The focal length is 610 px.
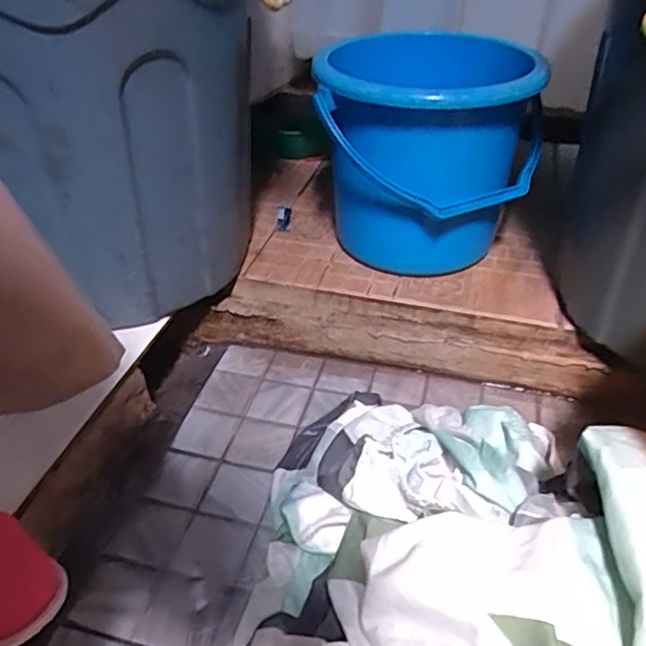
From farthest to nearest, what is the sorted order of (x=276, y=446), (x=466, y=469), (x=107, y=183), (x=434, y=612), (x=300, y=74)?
(x=300, y=74), (x=276, y=446), (x=107, y=183), (x=466, y=469), (x=434, y=612)

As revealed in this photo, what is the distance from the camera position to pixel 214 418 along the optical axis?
711 millimetres

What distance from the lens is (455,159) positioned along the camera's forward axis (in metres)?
0.680

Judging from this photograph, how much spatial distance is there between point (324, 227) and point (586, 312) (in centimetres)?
38.6

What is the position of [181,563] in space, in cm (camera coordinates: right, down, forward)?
(-13.4, 22.8, 57.3)

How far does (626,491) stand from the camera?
41.7 cm

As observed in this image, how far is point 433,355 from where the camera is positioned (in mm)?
741

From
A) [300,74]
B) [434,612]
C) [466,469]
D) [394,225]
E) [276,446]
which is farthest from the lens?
[300,74]

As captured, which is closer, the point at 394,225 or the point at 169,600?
the point at 169,600

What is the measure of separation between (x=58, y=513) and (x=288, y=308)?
1.164ft

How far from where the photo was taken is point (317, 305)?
0.780m

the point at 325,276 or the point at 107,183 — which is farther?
the point at 325,276

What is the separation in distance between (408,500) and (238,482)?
8.28 inches

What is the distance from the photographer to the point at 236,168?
0.701 m

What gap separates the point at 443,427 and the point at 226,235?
335mm

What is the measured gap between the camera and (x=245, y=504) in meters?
0.616

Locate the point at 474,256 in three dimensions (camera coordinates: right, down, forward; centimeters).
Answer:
(21.2, -9.3, 84.8)

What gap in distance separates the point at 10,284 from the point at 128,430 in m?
0.429

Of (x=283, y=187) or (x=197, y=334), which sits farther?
(x=283, y=187)

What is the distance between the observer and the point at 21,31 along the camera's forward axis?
487 millimetres

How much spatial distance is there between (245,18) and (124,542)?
0.569m

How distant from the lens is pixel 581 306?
2.345 feet

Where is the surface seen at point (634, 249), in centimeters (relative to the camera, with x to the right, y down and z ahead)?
(32.0, -7.5, 62.4)
